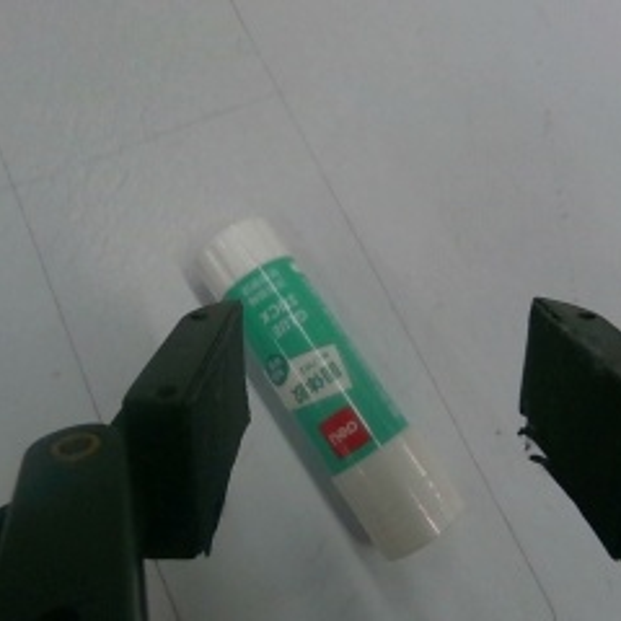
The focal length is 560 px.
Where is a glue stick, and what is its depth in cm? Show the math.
Pixel: (394, 487)
Endpoints: (224, 231), (429, 539)
Apparent span = √((429 − 224)² + (539 − 231)²) = 370 px
True span ≈ 9.7 cm
Depth = focal length × true span / apparent span = 560 × 9.7 / 370 = 14.7 cm
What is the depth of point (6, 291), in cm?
16.9
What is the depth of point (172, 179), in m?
0.184
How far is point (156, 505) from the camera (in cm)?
7.3
